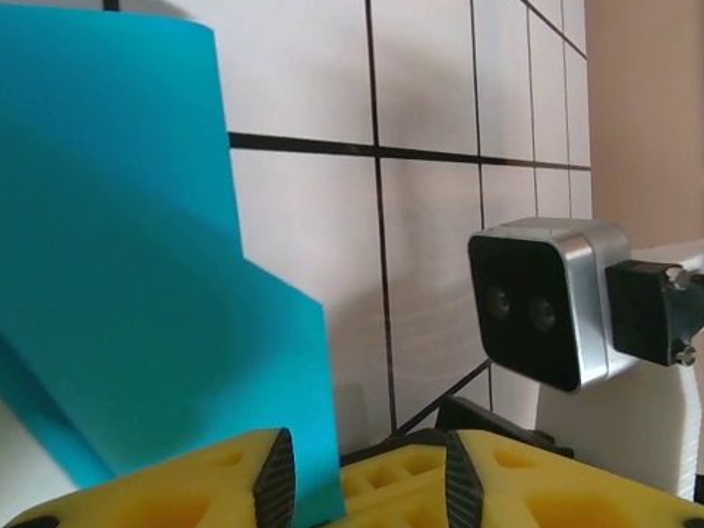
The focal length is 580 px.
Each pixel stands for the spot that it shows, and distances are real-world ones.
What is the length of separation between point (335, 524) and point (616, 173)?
536mm

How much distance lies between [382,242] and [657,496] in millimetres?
138

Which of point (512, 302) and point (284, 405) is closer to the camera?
point (284, 405)

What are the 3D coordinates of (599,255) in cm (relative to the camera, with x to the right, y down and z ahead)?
(6.0, -0.2, 13.9)

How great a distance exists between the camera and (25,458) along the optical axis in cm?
9.9

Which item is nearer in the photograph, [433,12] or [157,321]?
[157,321]

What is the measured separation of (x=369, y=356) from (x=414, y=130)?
8.8cm

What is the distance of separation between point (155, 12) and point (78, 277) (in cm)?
5.9

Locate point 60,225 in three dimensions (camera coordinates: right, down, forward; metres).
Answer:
(-0.047, -0.006, 0.095)

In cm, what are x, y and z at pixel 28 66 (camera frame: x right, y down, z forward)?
(-5.0, -3.1, 8.9)

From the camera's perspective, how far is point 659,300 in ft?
0.427

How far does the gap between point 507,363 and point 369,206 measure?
0.067 m

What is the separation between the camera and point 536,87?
0.372 m

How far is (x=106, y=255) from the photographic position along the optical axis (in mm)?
100

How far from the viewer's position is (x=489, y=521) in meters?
0.067

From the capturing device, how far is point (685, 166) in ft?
1.777

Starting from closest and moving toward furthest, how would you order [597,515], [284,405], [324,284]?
1. [597,515]
2. [284,405]
3. [324,284]

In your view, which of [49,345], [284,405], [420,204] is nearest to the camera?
[49,345]

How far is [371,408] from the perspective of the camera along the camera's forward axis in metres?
0.193

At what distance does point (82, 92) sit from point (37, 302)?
3.5cm

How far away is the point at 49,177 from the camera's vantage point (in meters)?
0.093

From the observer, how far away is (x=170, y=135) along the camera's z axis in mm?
108

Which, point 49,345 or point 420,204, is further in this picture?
point 420,204
